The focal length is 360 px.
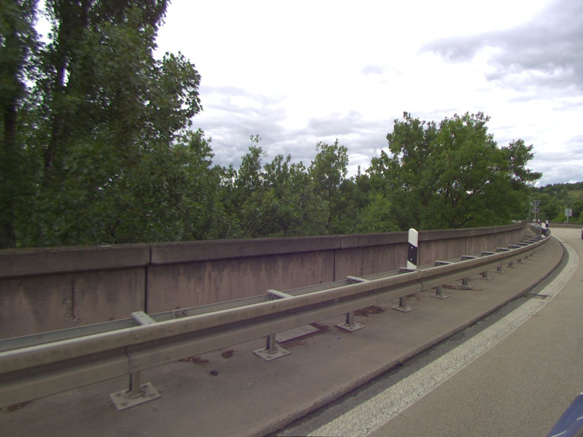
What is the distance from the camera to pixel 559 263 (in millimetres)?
11213

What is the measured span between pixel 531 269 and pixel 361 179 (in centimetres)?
1587

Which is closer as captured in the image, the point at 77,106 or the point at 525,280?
the point at 77,106

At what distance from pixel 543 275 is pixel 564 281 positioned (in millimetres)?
535

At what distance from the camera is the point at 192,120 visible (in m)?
4.63

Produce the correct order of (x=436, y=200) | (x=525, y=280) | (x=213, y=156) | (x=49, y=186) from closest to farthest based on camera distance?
1. (x=49, y=186)
2. (x=525, y=280)
3. (x=213, y=156)
4. (x=436, y=200)

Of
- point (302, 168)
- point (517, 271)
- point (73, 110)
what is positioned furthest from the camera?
point (302, 168)

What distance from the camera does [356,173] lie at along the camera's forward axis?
26.4m

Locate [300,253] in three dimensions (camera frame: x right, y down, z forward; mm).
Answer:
(142, 486, 5279)

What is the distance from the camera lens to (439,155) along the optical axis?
69.1 ft

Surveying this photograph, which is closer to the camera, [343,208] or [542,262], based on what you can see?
[542,262]

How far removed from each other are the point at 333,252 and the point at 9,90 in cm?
447

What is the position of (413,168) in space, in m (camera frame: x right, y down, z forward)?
(7.98, -3.15, 23.26)

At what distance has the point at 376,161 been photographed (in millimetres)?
26029

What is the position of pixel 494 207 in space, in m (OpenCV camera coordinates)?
(13.62, -0.73, 23.84)

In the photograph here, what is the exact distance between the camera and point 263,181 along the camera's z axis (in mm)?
16980

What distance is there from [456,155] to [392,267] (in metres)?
15.3

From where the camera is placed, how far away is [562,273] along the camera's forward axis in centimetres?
967

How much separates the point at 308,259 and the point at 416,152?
20.2m

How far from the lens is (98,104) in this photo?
430 cm

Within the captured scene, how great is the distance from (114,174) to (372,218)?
14.9m

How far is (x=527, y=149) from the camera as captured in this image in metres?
21.2

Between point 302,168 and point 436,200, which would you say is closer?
point 436,200
